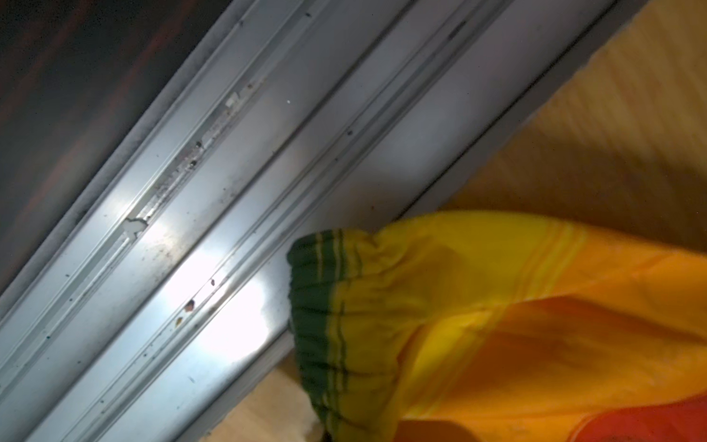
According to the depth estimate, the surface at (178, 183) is 10 cm from the camera.
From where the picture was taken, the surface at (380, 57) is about 10 cm away.
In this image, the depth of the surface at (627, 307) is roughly 10 cm.
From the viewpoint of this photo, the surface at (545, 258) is 9 cm away.
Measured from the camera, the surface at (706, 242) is 10 cm away.
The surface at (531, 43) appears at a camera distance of 10 cm.
